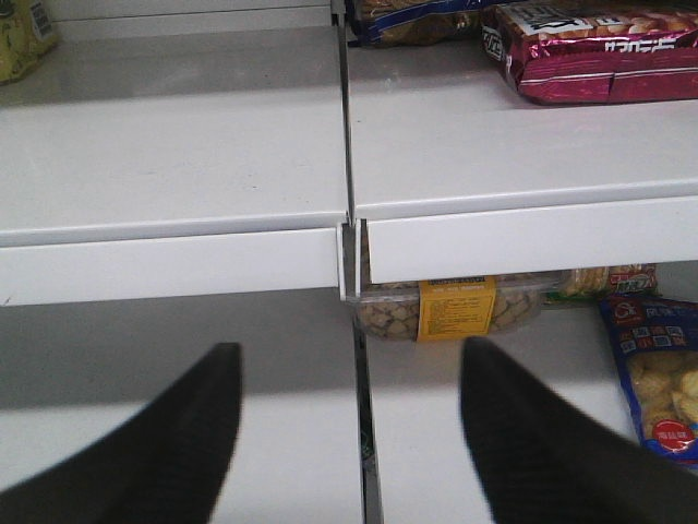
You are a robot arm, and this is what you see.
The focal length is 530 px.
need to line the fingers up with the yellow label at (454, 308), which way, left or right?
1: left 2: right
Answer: 2
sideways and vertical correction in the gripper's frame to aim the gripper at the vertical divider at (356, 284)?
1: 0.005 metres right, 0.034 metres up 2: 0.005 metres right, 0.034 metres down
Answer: 2
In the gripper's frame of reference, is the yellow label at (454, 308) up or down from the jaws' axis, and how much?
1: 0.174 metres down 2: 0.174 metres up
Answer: 1
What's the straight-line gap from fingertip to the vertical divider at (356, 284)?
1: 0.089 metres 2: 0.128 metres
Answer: 2
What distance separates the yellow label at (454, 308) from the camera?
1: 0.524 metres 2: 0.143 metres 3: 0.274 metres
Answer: 1
